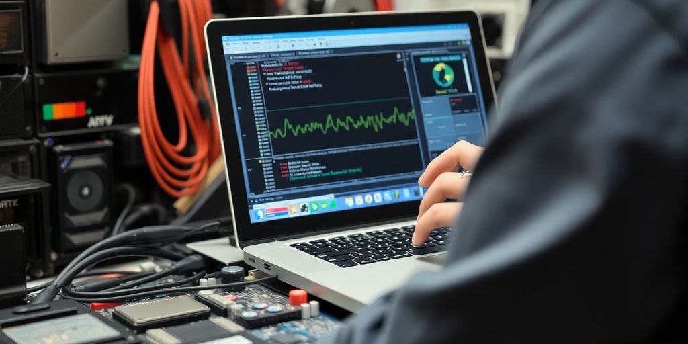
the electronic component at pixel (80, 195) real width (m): 0.07
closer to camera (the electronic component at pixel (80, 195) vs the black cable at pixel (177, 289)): black cable
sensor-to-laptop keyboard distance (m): 1.33
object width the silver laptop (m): 0.31
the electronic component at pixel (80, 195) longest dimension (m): 0.14
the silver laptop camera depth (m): 1.42
